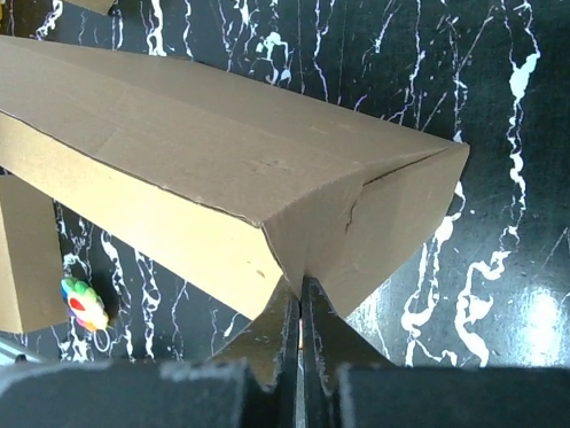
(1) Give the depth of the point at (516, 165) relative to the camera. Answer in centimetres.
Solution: It's about 28.5 centimetres away.
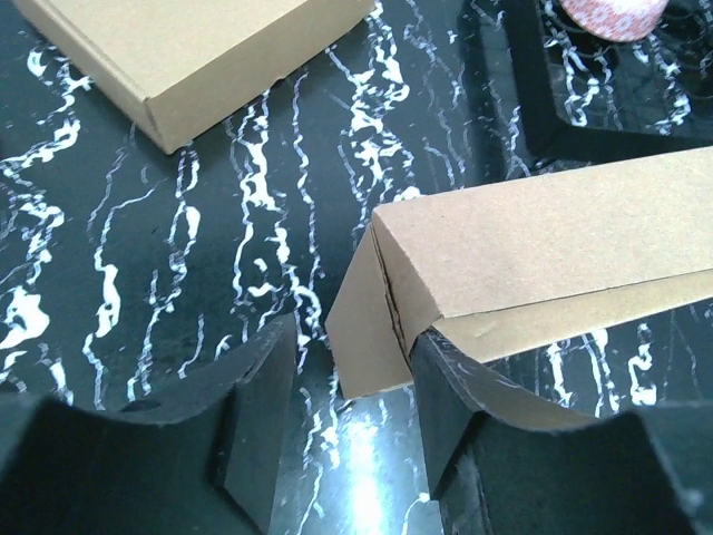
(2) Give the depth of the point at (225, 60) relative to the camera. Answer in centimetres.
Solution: It's about 32.7 centimetres away.
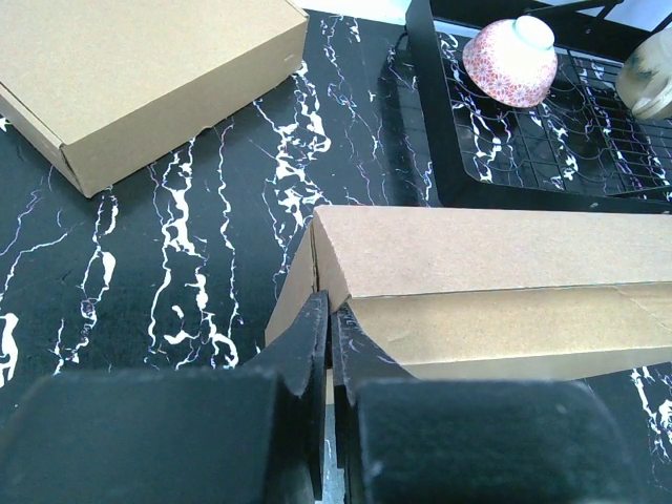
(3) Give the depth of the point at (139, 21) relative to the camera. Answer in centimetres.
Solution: It's about 33.7 centimetres away.
